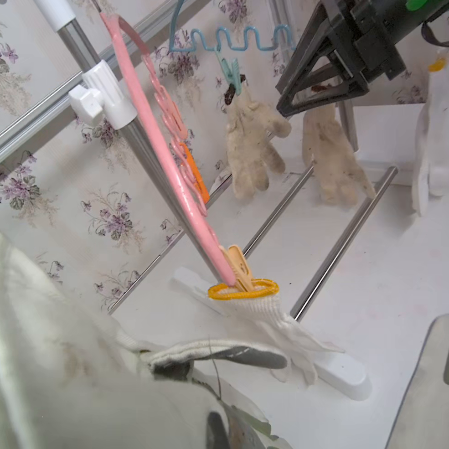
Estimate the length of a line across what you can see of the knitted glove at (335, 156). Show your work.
Actual size ≈ 7.3 cm
Opposite edges: (314, 167), (352, 149)
Apparent size = √((352 − 314)² + (167 − 149)²) = 42 px
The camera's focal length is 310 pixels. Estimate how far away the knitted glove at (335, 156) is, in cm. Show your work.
Distance from the camera = focal length × actual size / apparent size = 310 × 7.3 / 42 = 53.9 cm
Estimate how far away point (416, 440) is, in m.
0.326
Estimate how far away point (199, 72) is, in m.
0.760
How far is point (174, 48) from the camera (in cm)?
70.4
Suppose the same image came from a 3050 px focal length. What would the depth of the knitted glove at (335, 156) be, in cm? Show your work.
Distance from the camera = focal length × actual size / apparent size = 3050 × 7.3 / 42 = 530.1 cm
